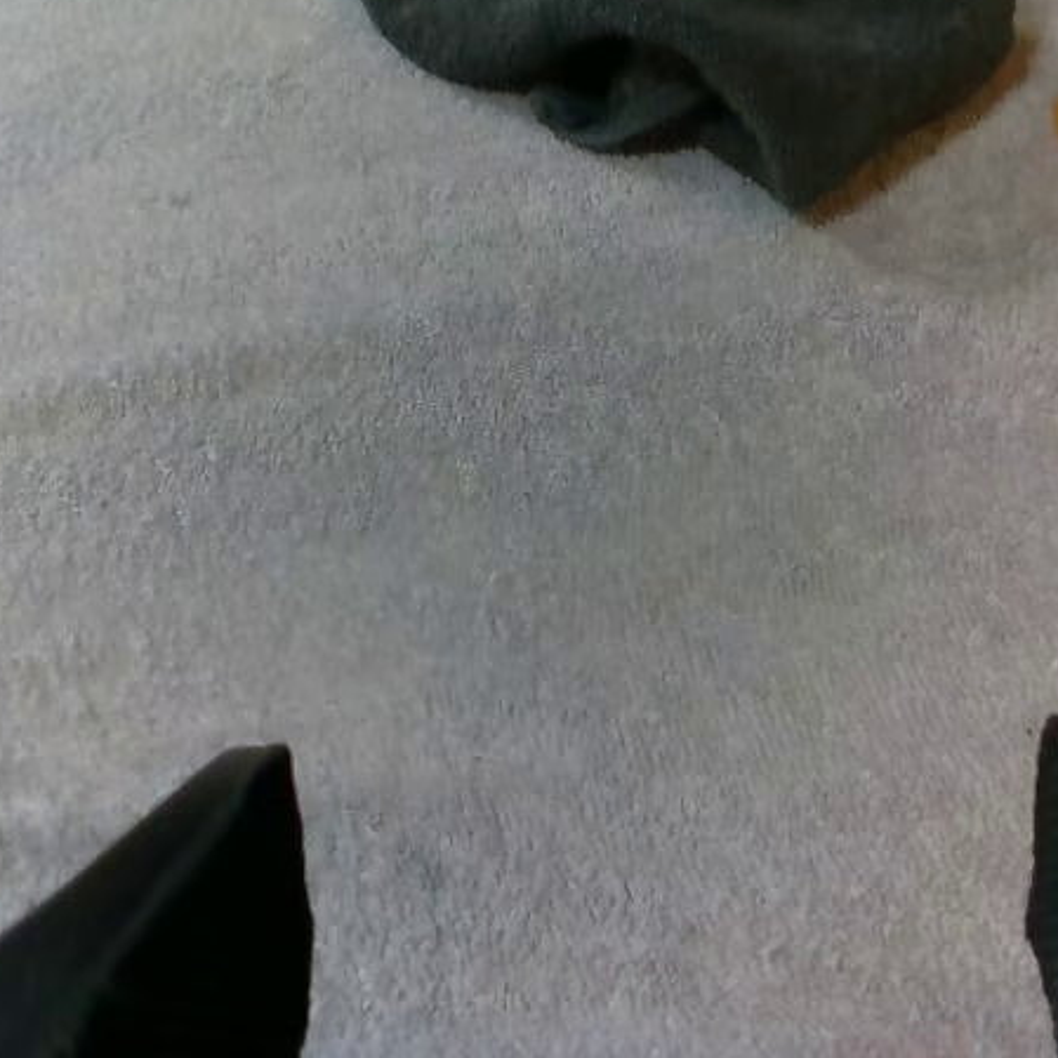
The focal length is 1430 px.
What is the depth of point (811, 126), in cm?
38.3
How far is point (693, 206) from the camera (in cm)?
40.9
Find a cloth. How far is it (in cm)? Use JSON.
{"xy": [790, 50], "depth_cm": 38.3}
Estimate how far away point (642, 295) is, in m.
0.390
